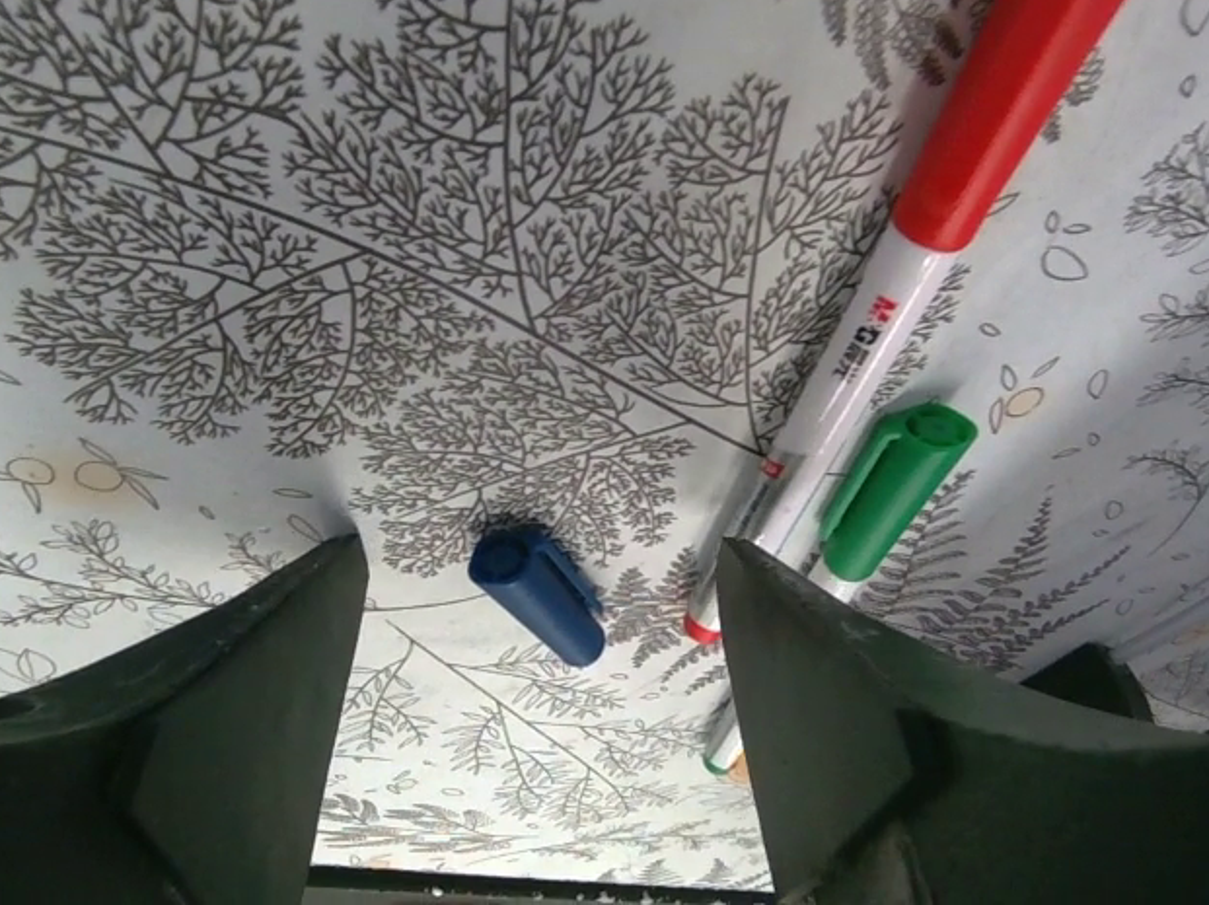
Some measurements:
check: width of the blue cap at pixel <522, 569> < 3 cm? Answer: yes
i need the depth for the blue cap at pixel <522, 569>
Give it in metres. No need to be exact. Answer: approx. 0.15 m
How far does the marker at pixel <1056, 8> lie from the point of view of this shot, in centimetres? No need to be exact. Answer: approx. 9 cm
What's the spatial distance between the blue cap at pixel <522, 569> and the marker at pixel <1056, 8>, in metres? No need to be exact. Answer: approx. 0.11 m
